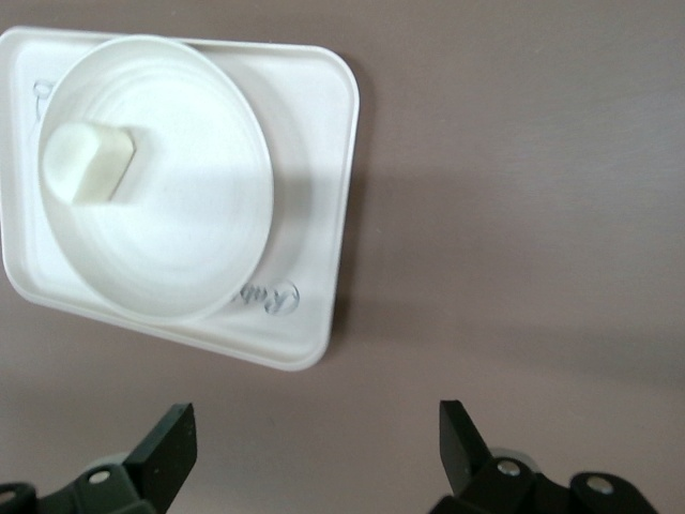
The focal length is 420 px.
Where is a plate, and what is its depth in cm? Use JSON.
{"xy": [182, 245], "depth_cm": 32.0}
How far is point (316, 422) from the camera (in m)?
0.320
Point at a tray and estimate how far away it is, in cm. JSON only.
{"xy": [320, 215], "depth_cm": 28.4}
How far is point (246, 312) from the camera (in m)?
0.315
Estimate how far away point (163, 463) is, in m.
0.122
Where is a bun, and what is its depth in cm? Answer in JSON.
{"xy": [88, 161], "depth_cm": 29.3}
